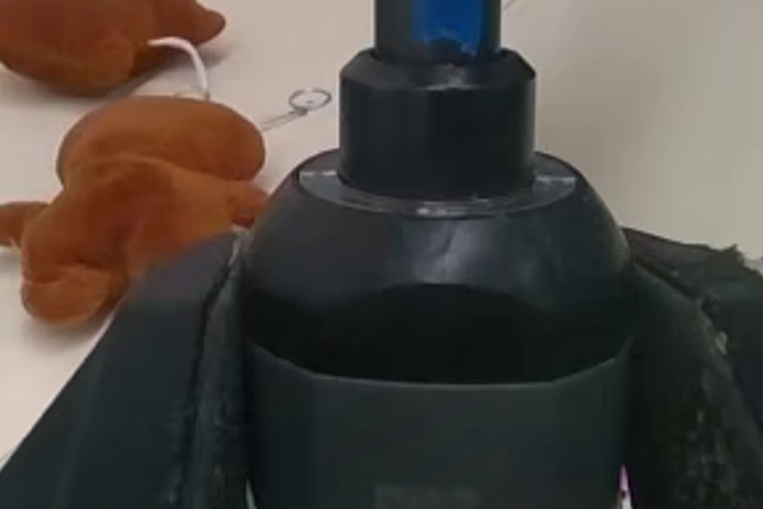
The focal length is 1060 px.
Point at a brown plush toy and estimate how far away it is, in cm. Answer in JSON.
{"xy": [154, 168], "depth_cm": 32.5}
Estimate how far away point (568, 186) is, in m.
0.086
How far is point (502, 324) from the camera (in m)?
0.078
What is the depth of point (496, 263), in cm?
7.8
